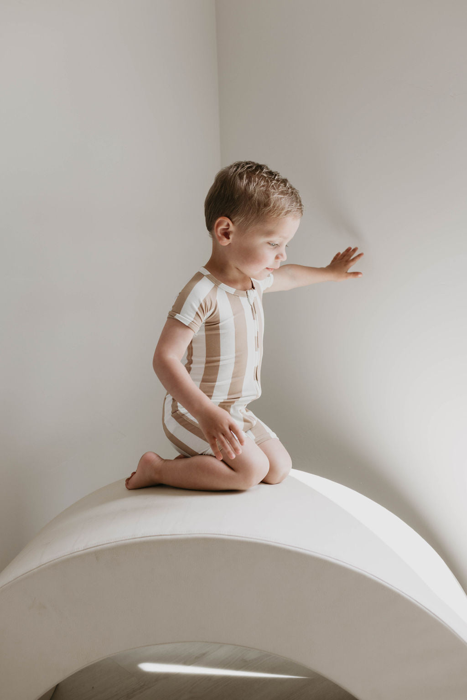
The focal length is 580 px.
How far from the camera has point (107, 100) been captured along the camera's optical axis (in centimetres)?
154

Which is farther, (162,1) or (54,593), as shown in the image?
(162,1)

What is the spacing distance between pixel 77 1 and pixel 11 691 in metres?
1.56

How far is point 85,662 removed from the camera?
105 centimetres

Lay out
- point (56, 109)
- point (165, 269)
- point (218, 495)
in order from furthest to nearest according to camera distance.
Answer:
point (165, 269) → point (56, 109) → point (218, 495)

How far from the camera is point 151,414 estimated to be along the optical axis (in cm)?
181

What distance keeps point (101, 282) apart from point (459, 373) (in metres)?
0.95

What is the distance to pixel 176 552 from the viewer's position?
1005mm

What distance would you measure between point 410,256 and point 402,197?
139 millimetres

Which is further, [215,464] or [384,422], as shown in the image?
[384,422]

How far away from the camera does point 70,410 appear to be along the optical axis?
5.17 feet

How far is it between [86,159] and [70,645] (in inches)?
44.9

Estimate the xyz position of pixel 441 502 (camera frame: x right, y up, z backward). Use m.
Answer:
(0.50, -0.37, -1.39)

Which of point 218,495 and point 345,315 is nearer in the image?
point 218,495

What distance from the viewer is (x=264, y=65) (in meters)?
1.67

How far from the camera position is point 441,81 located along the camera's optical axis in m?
1.24

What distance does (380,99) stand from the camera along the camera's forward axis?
1371 mm

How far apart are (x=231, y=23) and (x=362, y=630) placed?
167 centimetres

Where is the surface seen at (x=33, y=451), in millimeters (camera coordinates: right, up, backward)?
(-521, -263, -1503)

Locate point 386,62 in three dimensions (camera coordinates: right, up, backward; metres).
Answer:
(0.36, 0.67, -1.34)

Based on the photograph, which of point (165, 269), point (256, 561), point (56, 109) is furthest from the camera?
point (165, 269)

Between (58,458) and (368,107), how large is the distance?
120 centimetres

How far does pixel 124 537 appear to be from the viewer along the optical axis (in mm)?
1014
